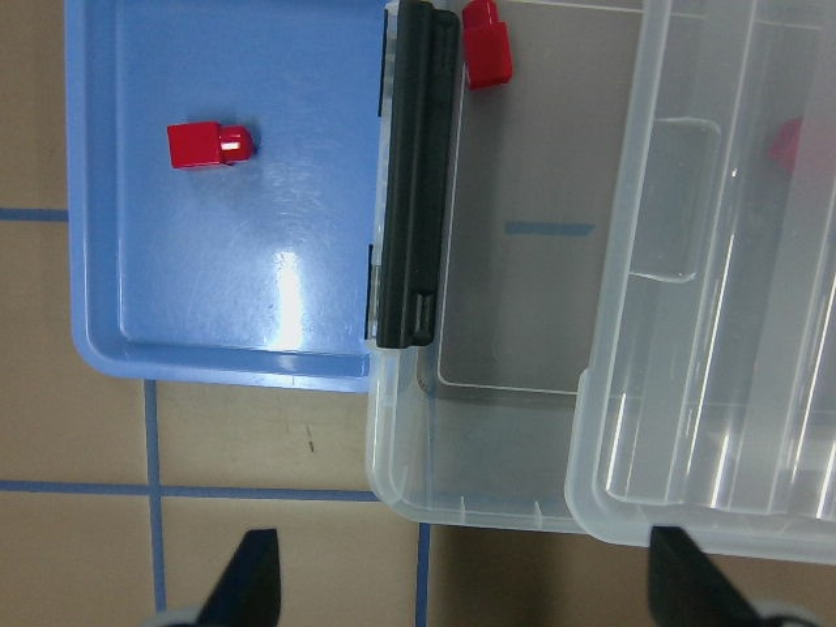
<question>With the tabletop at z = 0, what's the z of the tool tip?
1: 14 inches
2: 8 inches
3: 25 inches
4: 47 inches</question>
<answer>1</answer>
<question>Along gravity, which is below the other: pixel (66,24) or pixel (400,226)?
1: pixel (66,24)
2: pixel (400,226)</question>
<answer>1</answer>
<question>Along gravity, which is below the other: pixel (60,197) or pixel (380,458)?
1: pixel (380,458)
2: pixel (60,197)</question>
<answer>2</answer>
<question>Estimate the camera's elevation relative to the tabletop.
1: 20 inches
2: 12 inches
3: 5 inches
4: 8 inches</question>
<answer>1</answer>
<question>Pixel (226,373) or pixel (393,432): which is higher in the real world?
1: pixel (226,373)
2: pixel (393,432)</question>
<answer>2</answer>
